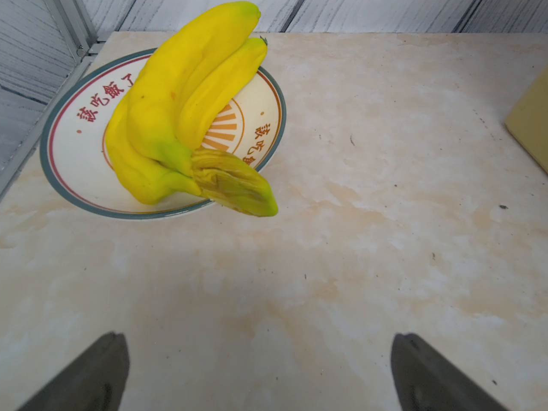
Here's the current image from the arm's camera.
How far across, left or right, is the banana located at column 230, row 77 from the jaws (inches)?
left by 0.7 in
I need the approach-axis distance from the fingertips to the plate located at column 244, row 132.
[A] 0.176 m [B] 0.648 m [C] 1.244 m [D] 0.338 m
A
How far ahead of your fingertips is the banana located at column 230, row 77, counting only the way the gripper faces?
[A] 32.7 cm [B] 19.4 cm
B
